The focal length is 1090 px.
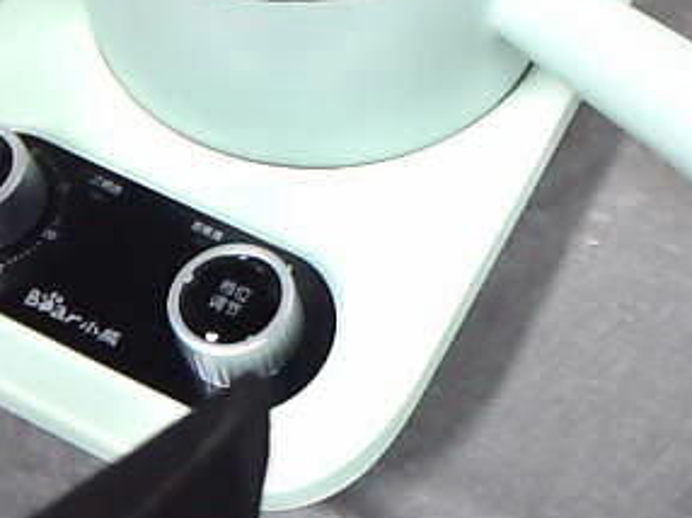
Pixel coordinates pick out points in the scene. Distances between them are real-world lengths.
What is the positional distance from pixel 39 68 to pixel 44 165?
3.9 centimetres

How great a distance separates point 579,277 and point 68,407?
17.0 cm

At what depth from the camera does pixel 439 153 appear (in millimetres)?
338

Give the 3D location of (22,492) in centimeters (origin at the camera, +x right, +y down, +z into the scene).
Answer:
(-9.4, 6.8, 35.5)

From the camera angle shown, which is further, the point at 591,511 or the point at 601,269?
the point at 601,269

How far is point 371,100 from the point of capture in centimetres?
30.8

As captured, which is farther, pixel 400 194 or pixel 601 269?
pixel 601 269

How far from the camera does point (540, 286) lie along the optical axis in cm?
37.6

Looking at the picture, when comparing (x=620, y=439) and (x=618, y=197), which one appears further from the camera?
(x=618, y=197)

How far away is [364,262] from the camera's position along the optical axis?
1.054ft

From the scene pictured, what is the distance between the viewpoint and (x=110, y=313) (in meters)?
0.317

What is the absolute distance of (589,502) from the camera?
34.1 centimetres

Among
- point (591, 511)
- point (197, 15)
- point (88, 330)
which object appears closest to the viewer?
point (197, 15)

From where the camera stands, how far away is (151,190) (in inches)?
13.22

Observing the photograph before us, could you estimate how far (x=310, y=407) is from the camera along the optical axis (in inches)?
11.89

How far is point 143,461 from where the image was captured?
10.5cm

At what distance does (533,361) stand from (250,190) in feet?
0.359

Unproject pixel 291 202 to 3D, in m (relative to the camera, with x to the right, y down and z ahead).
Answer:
(-0.016, -0.017, 0.333)

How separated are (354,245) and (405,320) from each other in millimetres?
28

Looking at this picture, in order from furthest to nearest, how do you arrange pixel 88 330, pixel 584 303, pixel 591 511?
pixel 584 303
pixel 591 511
pixel 88 330

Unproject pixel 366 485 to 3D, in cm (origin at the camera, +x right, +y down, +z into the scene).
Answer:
(0.7, 6.9, 34.9)

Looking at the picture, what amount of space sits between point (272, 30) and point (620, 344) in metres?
0.165

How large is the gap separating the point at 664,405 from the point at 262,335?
0.142m
